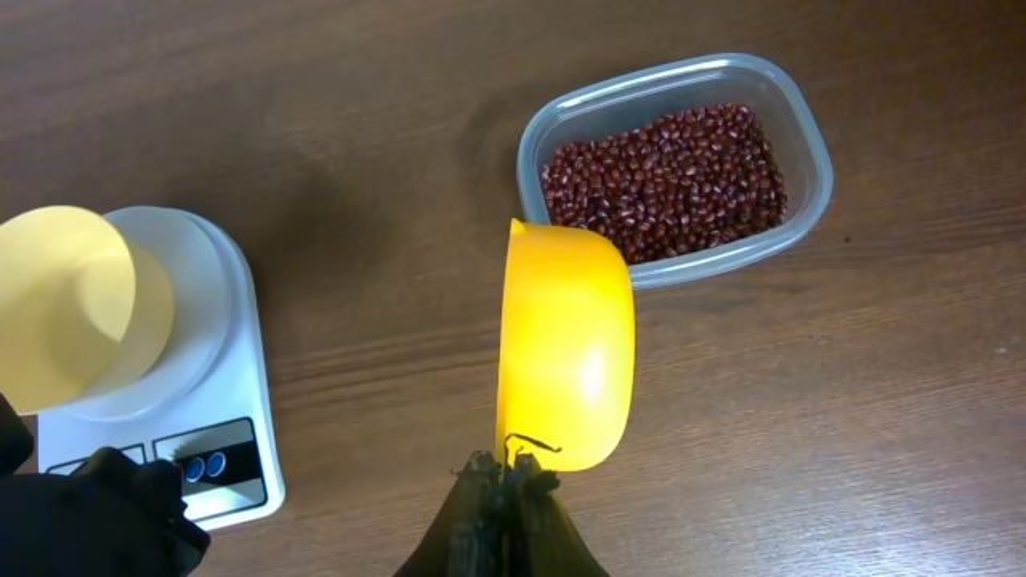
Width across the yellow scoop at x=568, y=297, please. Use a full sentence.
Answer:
The estimated width of the yellow scoop at x=568, y=297 is 2.7 centimeters.
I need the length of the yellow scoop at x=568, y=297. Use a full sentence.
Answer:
Tip to tip, the yellow scoop at x=568, y=297 measures about 5.0 centimeters.
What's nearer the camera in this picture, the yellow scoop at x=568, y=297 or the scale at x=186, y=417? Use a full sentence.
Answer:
Checking the yellow scoop at x=568, y=297 against the scale at x=186, y=417, the one with less depth is the yellow scoop.
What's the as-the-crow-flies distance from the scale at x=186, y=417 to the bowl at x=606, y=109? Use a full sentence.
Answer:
From the scale at x=186, y=417 to the bowl at x=606, y=109 it is 32.4 centimeters.
